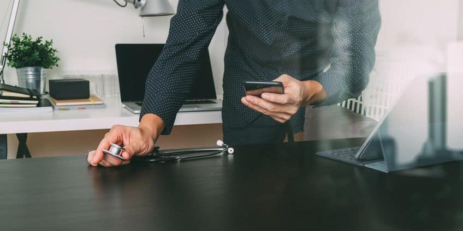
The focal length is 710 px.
**Measure the straight-line distance from the black box at 69,89 to the notebook at 77,101.**
0.06 metres

**Does the laptop at 143,65 appear closer to the camera than the stethoscope in this picture? Yes or no?**
no

**How far away does the black box sit from the point where this was shot?**
2.31 metres

**Give me the depth of the laptop keyboard at 189,102.**
2.36 metres

